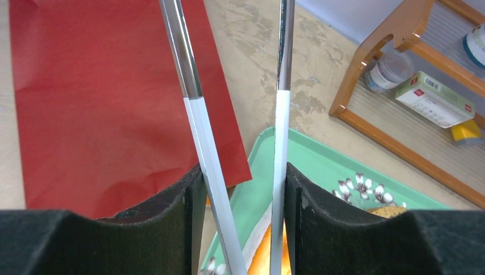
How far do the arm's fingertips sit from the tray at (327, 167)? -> 280 mm.
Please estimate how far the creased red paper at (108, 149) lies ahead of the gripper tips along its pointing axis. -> 80 mm.
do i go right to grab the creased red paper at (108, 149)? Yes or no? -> No.
